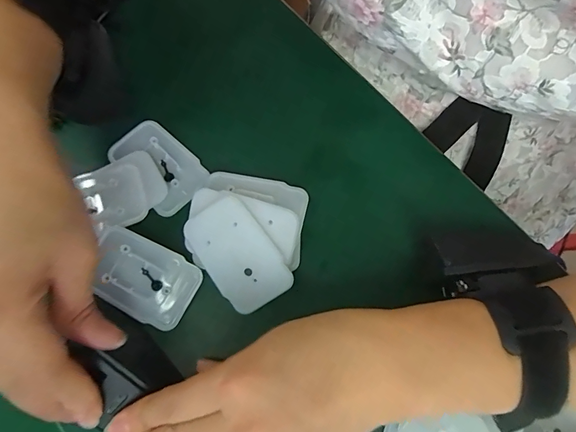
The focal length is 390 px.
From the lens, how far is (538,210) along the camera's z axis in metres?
0.357

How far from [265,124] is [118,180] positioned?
12.2 cm

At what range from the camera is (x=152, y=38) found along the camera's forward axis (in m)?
0.331

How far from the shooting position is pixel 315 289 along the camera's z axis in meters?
0.250

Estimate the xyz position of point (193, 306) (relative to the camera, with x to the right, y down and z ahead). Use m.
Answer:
(-0.059, 0.058, 0.250)

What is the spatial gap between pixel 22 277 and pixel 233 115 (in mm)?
205

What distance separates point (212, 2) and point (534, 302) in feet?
1.124

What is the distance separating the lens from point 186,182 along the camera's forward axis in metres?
0.275

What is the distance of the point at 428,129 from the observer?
0.975ft

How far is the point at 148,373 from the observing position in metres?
0.232

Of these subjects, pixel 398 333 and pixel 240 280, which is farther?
pixel 240 280

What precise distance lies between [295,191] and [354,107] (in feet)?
0.300

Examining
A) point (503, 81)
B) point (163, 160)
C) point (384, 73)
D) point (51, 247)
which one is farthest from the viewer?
point (384, 73)

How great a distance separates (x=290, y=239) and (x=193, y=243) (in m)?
0.061

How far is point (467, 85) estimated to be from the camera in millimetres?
224

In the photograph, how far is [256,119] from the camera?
0.326m

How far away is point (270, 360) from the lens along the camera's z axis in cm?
17.8

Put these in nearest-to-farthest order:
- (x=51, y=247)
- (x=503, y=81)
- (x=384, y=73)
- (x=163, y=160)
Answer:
(x=51, y=247)
(x=503, y=81)
(x=163, y=160)
(x=384, y=73)

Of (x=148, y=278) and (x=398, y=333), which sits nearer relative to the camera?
(x=398, y=333)

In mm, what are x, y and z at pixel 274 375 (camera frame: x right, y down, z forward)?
(-6, 71, 173)

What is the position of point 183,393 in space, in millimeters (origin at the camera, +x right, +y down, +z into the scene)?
(-50, 85, 188)

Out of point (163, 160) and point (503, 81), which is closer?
point (503, 81)

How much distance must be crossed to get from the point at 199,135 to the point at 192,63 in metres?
0.078
